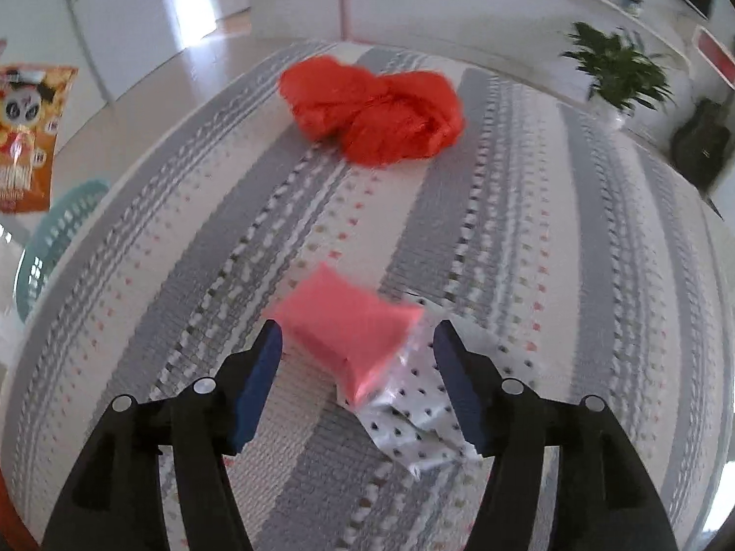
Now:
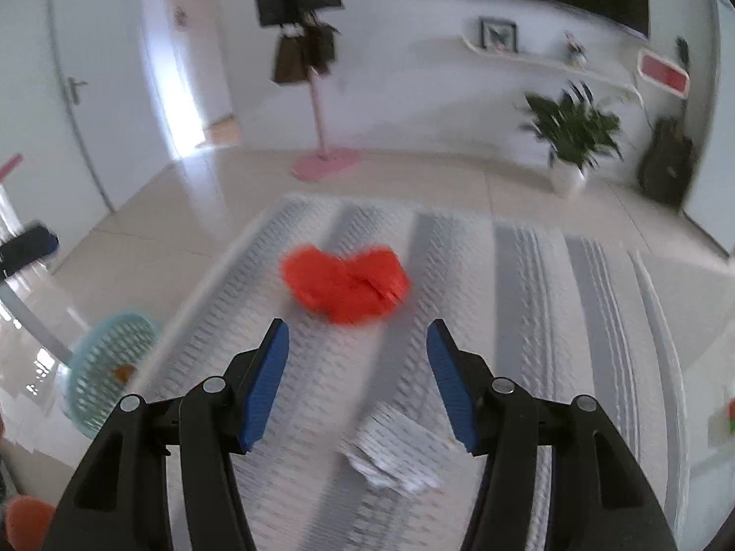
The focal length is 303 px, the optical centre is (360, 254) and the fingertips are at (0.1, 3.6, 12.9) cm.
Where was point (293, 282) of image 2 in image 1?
[295, 100]
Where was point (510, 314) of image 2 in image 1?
[590, 193]
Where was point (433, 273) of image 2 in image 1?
[492, 125]
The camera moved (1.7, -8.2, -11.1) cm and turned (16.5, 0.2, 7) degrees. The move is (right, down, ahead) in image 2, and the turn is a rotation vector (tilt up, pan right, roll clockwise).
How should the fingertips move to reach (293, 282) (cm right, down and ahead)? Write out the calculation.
Same point in image 1: (295, 100)
Lens distortion: too large to triangulate
Depth ≈ 33.0 cm
Right of the camera ≈ -7.5 cm
Down from the camera ≈ 3.1 cm
From the fingertips = (right, down, depth) - fingertips = (-7.5, 3.1, 33.0) - (0.1, 3.6, 12.9) = (-7.6, -0.5, 20.1) cm
Between the fingers? no
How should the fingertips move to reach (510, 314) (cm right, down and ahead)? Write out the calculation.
Same point in image 1: (590, 193)
Lens distortion: too large to triangulate
Depth ≈ 31.9 cm
Right of the camera ≈ 17.5 cm
Down from the camera ≈ 7.0 cm
From the fingertips = (right, down, depth) - fingertips = (17.5, 7.0, 31.9) - (0.1, 3.6, 12.9) = (17.4, 3.4, 19.0) cm
Between the fingers? no
